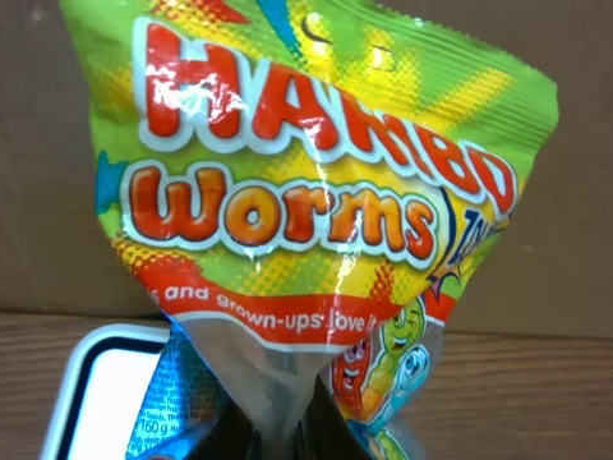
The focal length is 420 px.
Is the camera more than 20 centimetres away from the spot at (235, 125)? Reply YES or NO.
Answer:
NO.
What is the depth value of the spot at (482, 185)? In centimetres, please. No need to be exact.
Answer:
9
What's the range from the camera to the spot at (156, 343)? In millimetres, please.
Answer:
215
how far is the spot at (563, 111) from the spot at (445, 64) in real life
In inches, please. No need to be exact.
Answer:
6
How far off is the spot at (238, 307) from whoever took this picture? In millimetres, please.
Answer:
79
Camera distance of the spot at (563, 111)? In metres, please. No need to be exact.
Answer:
0.21
